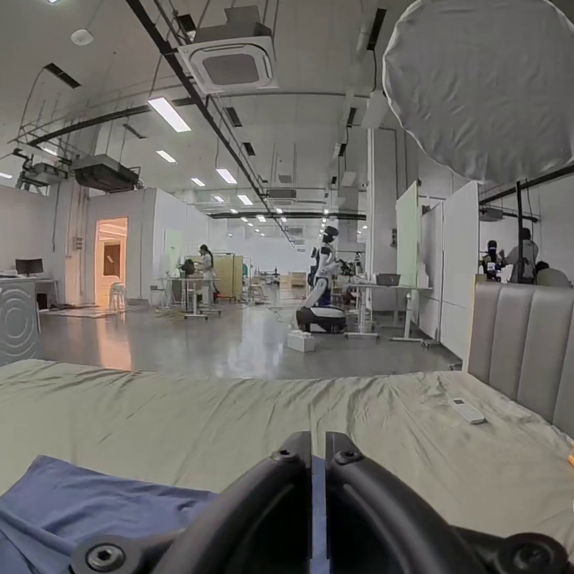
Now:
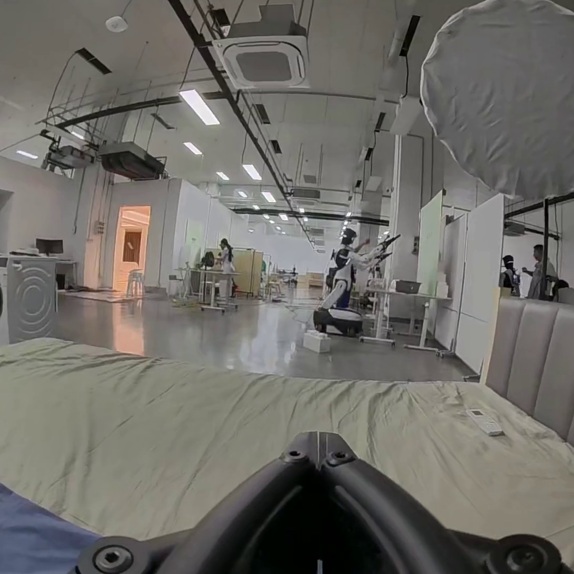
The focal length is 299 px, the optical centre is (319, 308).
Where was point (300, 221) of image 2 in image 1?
[279, 222]
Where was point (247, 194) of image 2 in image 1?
[224, 198]
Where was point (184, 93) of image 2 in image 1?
[153, 101]
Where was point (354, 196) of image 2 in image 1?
[330, 193]
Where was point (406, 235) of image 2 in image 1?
[384, 228]
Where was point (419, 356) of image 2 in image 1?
[404, 348]
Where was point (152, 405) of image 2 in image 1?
[133, 418]
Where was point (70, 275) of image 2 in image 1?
[51, 294]
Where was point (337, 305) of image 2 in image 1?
[319, 303]
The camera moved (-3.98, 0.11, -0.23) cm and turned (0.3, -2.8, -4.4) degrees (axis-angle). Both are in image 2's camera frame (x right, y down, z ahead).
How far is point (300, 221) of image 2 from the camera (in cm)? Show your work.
Match in image 1: (279, 222)
Lens distortion: small
Without the rotation = (279, 222) rotated by (-0.3, 2.8, 4.4) degrees = (300, 222)
Parallax in y = 222 - 221 = 1 px, too small to triangulate
Estimated depth ≈ 732.5 cm
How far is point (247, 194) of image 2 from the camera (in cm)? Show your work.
Match in image 1: (224, 198)
Lens distortion: too large to triangulate
Estimated depth ≈ 771.0 cm
